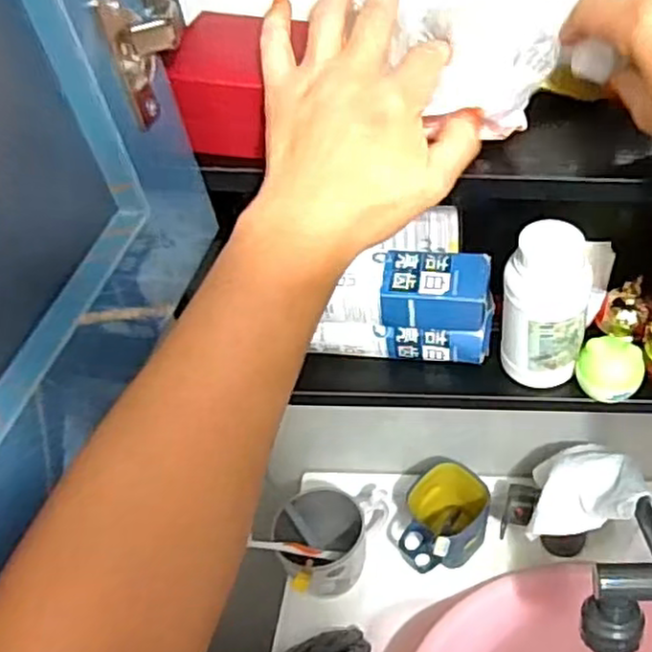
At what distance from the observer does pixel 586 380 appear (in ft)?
1.580

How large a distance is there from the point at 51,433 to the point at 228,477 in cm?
7.4

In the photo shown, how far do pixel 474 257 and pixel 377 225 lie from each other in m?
0.184

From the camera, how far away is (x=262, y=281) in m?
0.328

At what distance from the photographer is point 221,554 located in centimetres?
29.3

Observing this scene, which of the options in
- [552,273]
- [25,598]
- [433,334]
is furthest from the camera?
[433,334]

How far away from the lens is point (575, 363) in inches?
19.34

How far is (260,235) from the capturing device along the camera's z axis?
34.2 centimetres

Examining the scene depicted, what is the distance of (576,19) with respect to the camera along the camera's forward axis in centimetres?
34.6

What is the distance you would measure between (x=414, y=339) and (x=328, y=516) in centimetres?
35.1

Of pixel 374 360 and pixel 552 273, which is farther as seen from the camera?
pixel 374 360

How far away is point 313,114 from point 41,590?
0.236m

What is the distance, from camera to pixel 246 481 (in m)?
0.306

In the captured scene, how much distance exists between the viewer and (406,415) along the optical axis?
87.7 cm

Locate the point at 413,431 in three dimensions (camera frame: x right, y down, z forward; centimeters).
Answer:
(11.4, 13.3, 87.3)

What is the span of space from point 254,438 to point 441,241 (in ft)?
0.888

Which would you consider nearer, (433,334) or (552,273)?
(552,273)

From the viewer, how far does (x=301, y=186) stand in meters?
0.349

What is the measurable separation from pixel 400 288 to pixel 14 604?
0.306 metres

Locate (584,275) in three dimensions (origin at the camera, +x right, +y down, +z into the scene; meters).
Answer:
(0.175, -0.034, 0.447)

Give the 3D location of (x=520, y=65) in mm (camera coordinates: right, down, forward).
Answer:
(109, -144, 378)

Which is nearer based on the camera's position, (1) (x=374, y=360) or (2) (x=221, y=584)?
(2) (x=221, y=584)

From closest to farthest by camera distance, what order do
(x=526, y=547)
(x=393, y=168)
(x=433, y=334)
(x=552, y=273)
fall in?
(x=393, y=168) < (x=552, y=273) < (x=433, y=334) < (x=526, y=547)
